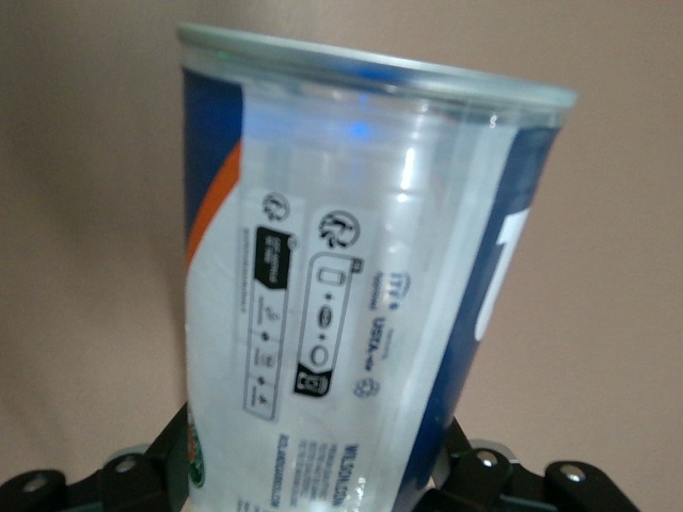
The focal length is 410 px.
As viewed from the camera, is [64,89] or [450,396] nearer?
[450,396]

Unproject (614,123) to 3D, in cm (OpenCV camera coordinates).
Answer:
(16.8, -8.4, 25.5)

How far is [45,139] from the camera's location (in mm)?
198

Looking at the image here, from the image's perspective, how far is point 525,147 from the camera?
0.104m

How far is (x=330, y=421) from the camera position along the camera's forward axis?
0.097m

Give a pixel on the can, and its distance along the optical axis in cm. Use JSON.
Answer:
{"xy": [352, 289], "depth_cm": 8.6}

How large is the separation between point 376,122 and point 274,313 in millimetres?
44

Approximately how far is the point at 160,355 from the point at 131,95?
133mm

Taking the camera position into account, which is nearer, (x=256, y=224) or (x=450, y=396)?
(x=256, y=224)

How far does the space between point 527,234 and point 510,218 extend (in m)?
0.167

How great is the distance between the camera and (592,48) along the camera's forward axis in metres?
0.240

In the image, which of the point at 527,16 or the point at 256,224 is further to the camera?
the point at 527,16

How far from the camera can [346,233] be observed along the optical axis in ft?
0.269

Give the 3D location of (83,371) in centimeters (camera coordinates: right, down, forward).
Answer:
(-13.4, 5.9, 21.1)

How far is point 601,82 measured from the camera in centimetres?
24.6

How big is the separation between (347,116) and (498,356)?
0.226m

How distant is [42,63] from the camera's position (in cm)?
19.4

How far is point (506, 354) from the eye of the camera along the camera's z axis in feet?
0.855
